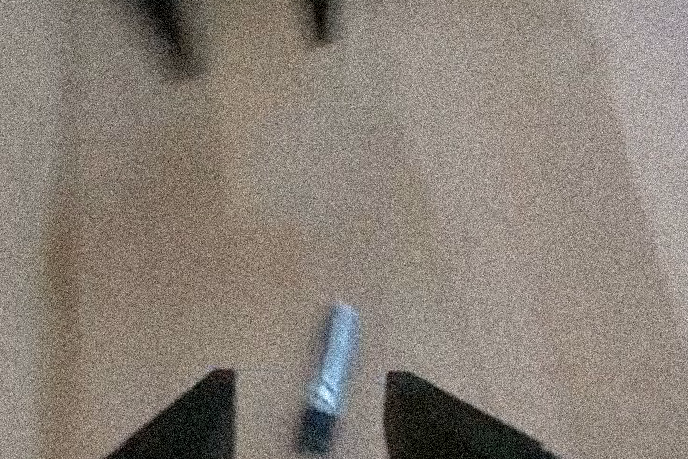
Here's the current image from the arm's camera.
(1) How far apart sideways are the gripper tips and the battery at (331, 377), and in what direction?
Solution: right: 1.1 cm
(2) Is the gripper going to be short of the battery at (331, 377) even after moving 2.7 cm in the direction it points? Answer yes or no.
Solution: yes
